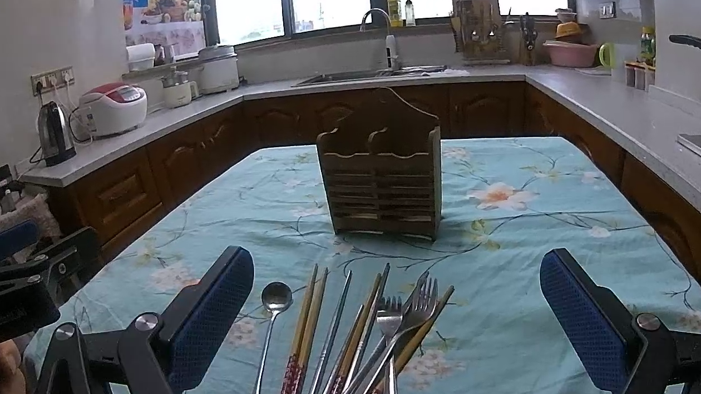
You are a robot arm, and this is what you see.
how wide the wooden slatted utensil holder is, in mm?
149 millimeters, roughly.
